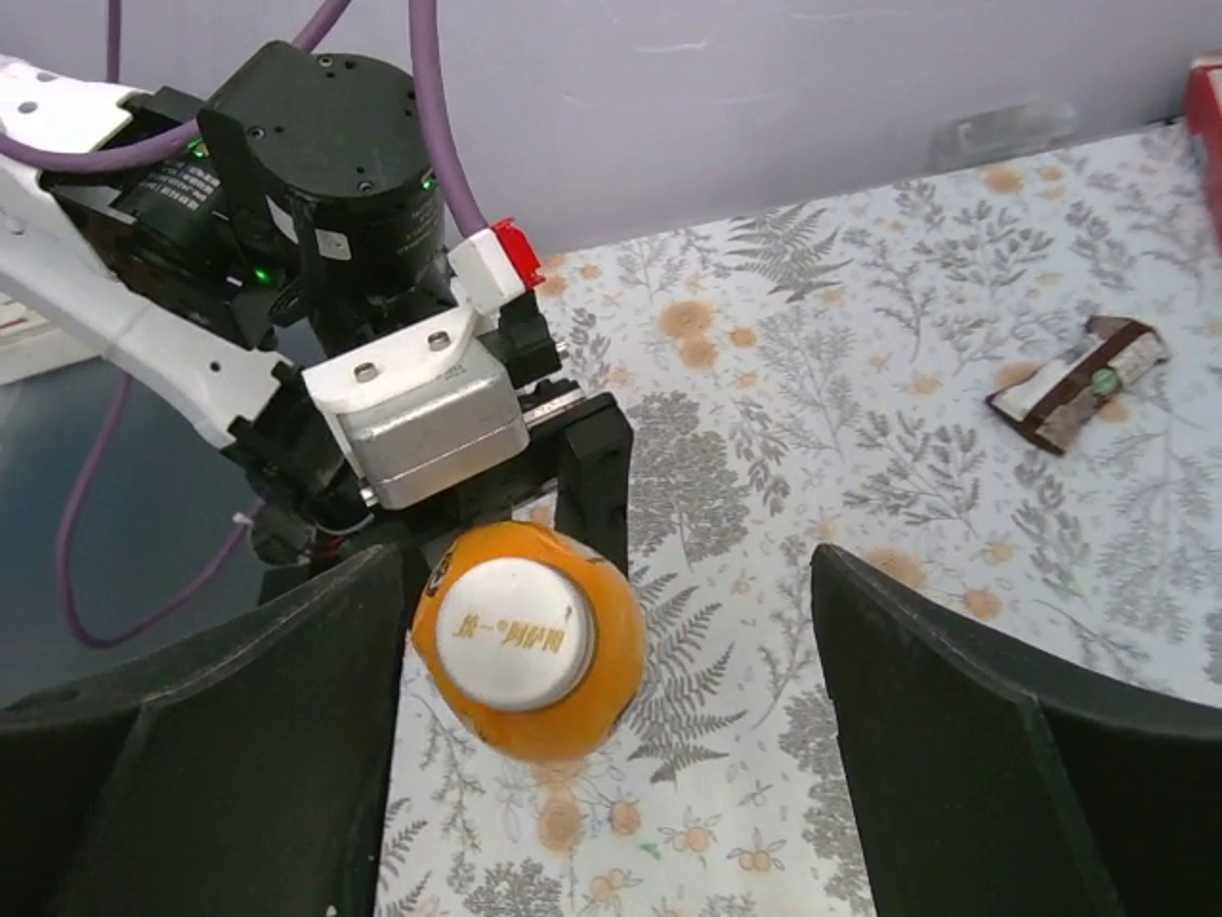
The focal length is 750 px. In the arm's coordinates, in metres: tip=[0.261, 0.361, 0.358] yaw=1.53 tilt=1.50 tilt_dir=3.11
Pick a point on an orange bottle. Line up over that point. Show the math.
Orange bottle: pixel (527, 631)
Where the gripper would land: (741, 845)
Error right in the picture ≈ -0.022 m
Error up in the picture ≈ -0.004 m
Picture right, in the arm's axes = (cos(yaw), sin(yaw)) = (cos(1.53), sin(1.53)) = (0.041, 0.999)
Picture up, in the arm's axes = (-sin(yaw), cos(yaw)) = (-0.999, 0.041)
Move = error right · picture right + error up · picture up = -0.022 · (0.041, 0.999) + (-0.004) · (-0.999, 0.041) = (0.003, -0.022) m
Target = tip + move = (0.261, 0.361) + (0.003, -0.022) = (0.264, 0.339) m
Length of the move = √(0.003² + (-0.022)²) = 0.022 m
Lined up before the move (within 0.02 m)? 0.022 ≥ 0.02, so no
